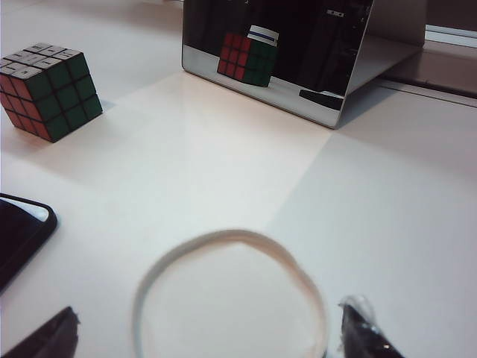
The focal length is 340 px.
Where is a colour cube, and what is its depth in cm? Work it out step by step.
Position in the image: (48, 95)
Edges: (30, 47), (64, 135)
Apparent size = sqrt((64 - 30)^2 + (135 - 47)^2) = 94 px
Physical size ≈ 8.1 cm
Depth = focal length * physical size / apparent size = 340 * 8.1 / 94 = 29.3 cm
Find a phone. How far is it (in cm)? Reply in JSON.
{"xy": [28, 221], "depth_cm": 21.2}
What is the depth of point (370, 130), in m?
0.292
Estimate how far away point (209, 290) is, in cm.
9.5
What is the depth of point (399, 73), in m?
0.367
